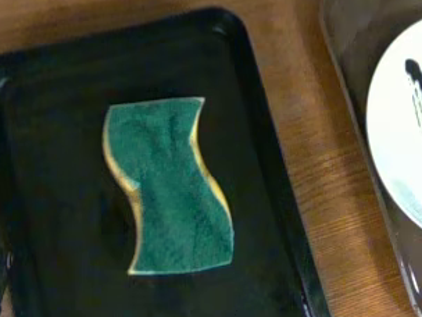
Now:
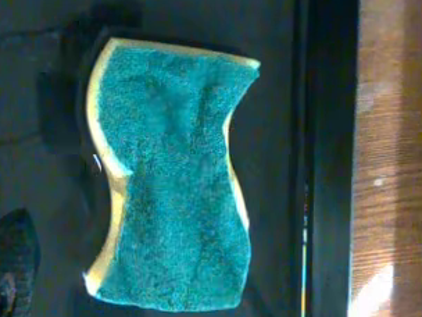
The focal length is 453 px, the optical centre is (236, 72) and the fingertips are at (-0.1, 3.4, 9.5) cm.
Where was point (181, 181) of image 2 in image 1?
[171, 182]
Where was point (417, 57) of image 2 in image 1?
[322, 71]
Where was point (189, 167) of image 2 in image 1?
[174, 172]
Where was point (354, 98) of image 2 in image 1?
[268, 101]
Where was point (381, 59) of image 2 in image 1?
[297, 79]
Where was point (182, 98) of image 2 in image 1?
[157, 128]
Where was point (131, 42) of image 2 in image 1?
[121, 105]
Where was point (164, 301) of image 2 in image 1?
[178, 265]
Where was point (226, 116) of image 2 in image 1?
[190, 133]
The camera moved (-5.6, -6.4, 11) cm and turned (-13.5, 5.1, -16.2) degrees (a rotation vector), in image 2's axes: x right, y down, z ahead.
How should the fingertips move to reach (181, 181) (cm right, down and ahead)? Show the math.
In image 1: (171, 182)
Lens distortion: small
With the camera's turn undone = (171, 182) rotated by (13.5, -5.1, 16.2) degrees = (118, 48)
Shift in y = 48 − 181 = -133 px
Pixels from centre = 48 − 72 = -24 px
Depth = (focal length × move down − pixels from centre × move ahead) / shift = (453 × (-6.4) − (-24) × 11) / (-133) = (-2899.2 − (-264)) / (-133) = -2635.2 / (-133) = 19.8 cm
Right of the camera = (x − centre x) × depth / focal length = (181 − 236) × 19.8 / 453 = -2.4 cm
Down from the camera = (y − centre y) × depth / focal length = (181 − 72) × 19.8 / 453 = 4.8 cm
From the fingertips = (right, down, depth) − fingertips = (-2.4, 4.8, 19.8) − (-0.1, 3.4, 9.5) = (-2.3, 1.4, 10.3) cm
Would closing now pinch that exact spot? no
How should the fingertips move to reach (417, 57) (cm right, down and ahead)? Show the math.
In image 1: (322, 71)
Lens distortion: small
With the camera's turn undone = (322, 71) rotated by (13.5, -5.1, 16.2) degrees = (295, -17)
Shift in x = 295 − 417 = -122 px
Pixels from centre = 295 − 236 = 59 px
Depth = (focal length × move right − pixels from centre × move ahead) / shift = (453 × (-5.6) − 59 × 11) / (-122) = (-2536.8 − 649) / (-122) = -3185.8 / (-122) = 26.1 cm
Right of the camera = (x − centre x) × depth / focal length = (417 − 236) × 26.1 / 453 = 10.4 cm
Down from the camera = (y − centre y) × depth / focal length = (57 − 72) × 26.1 / 453 = -0.9 cm
From the fingertips = (right, down, depth) − fingertips = (10.4, -0.9, 26.1) − (-0.1, 3.4, 9.5) = (10.5, -4.3, 16.6) cm
Would closing now pinch that exact spot? no
